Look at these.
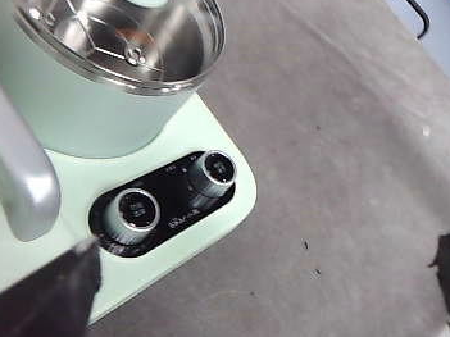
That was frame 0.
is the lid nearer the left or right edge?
left

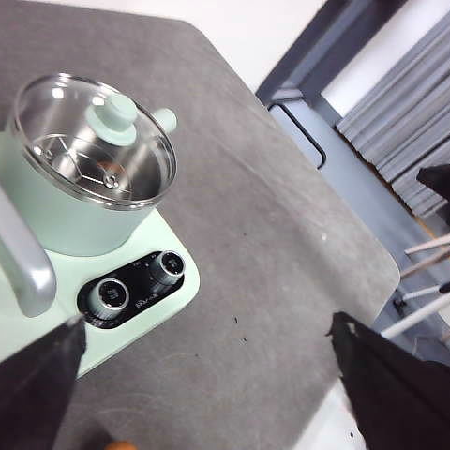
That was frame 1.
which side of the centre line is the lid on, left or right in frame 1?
left

